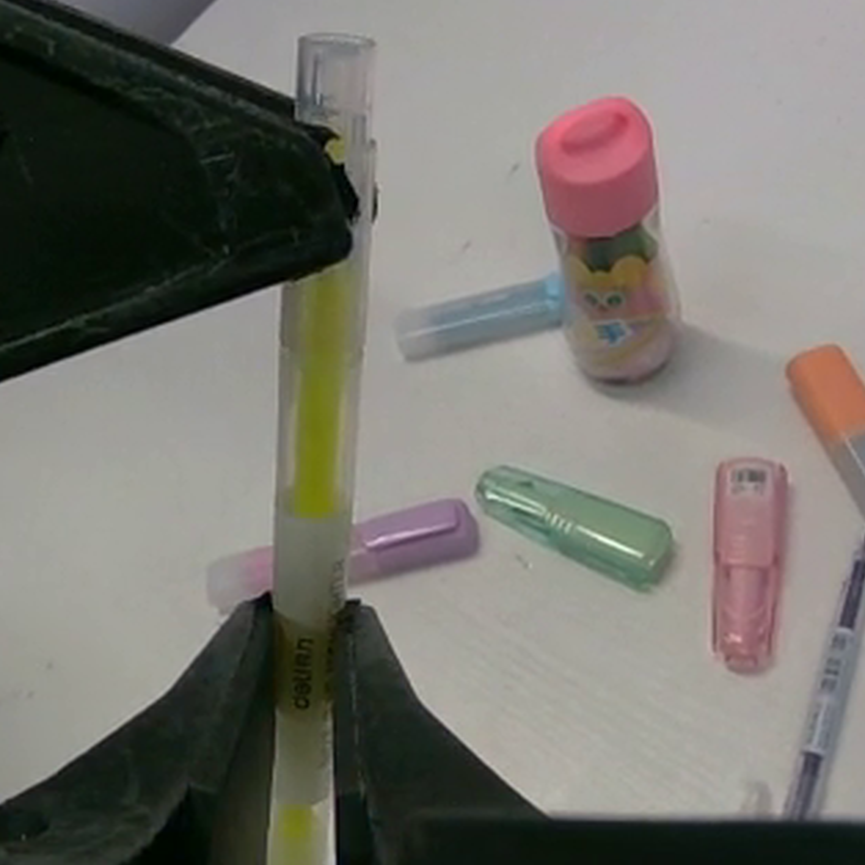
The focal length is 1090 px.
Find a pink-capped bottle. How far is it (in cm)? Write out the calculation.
Location: (593, 150)
Edges: (558, 249), (658, 233)
Size in pixels = √((658 − 558)² + (249 − 233)²) = 101 px
Physical size ≈ 3.8 cm
Depth = focal length × physical size ÷ size in pixels = 1090 × 3.8 ÷ 101 = 41.0 cm
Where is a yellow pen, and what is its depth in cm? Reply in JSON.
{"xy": [318, 307], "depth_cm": 12.2}
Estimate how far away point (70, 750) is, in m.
0.46
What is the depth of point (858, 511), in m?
0.41
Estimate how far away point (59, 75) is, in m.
0.11
